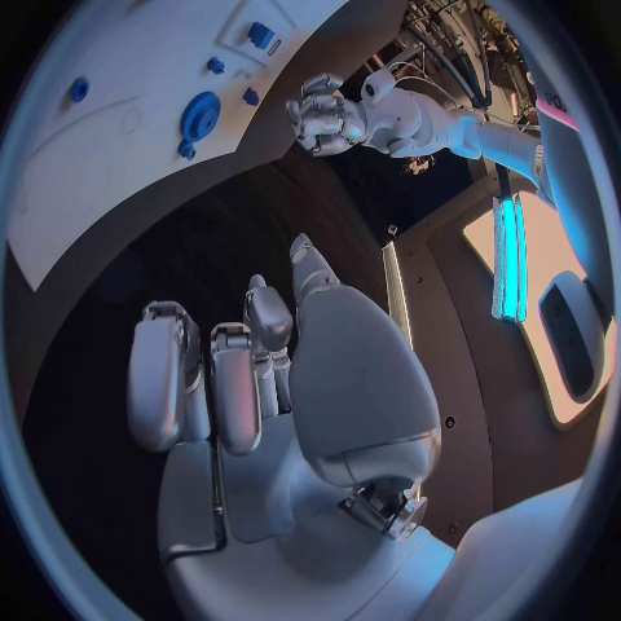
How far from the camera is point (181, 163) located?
191 millimetres

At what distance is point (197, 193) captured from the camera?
31.9cm

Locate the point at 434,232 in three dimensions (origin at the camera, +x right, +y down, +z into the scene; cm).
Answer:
(185.7, -91.4, 203.0)

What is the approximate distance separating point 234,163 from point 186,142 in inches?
9.59

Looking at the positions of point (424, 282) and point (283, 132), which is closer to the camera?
point (283, 132)

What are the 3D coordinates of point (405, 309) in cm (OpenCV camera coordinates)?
(113.3, -0.8, 179.6)

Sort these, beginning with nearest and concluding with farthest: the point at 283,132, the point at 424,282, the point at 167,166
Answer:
1. the point at 167,166
2. the point at 283,132
3. the point at 424,282

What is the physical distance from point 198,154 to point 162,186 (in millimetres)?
74

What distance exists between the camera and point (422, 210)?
2324 mm

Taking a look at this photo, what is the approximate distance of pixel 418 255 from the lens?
2.07 metres

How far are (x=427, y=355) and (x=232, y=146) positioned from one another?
173.0 cm

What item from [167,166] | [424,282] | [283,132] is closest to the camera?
[167,166]

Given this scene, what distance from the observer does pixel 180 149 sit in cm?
16.3

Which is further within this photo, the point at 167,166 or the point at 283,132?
the point at 283,132

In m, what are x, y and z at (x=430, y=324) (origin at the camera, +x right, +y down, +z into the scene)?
(1.218, 0.106, 1.455)

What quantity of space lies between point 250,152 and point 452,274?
6.778 ft

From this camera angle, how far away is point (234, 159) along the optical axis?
35.3 centimetres

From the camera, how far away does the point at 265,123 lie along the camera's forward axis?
32.3 centimetres

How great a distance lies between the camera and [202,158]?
230mm

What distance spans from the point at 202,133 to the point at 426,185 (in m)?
3.12

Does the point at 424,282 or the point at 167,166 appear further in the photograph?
the point at 424,282

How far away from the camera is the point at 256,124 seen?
0.30m

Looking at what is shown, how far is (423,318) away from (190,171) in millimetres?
1947
